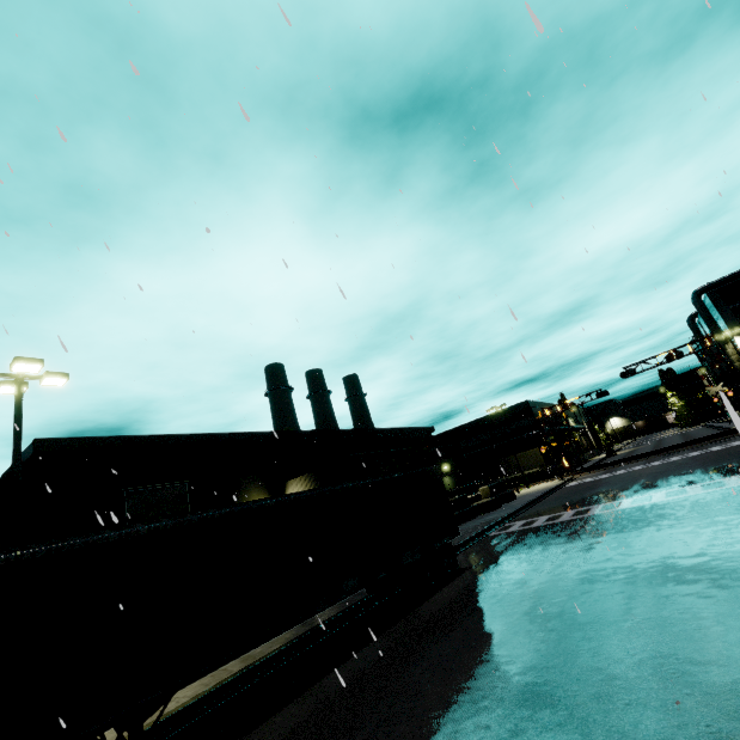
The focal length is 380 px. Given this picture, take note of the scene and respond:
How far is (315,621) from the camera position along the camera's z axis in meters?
12.5

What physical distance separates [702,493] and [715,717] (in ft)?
50.4

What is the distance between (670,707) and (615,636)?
2155 millimetres

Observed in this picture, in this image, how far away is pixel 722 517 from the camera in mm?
11667

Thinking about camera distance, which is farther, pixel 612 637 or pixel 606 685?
pixel 612 637

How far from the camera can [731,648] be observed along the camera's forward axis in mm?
5350

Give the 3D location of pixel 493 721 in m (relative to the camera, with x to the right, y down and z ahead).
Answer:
(1.73, 4.92, 5.30)

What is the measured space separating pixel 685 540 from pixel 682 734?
27.2 feet

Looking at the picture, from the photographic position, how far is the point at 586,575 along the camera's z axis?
33.0 feet

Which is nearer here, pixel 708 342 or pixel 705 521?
pixel 705 521

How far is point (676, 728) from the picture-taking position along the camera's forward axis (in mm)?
4253

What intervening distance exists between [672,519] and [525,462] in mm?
39035

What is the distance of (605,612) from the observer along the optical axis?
7597 mm

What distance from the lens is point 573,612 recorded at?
8.04m

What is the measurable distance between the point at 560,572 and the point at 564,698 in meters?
6.44

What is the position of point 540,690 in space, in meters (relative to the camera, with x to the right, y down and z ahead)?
(2.57, 4.81, 5.69)

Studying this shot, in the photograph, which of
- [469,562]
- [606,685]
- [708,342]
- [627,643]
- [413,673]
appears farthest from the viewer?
[708,342]

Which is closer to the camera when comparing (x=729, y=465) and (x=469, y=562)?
(x=469, y=562)

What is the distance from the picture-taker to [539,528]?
18.5 metres

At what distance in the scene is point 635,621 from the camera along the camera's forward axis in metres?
6.91

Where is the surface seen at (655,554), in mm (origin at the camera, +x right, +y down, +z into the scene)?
(7622, 4933, 10129)

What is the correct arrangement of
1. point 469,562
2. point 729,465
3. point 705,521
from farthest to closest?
point 729,465 → point 469,562 → point 705,521

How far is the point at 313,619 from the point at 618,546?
10.0 metres
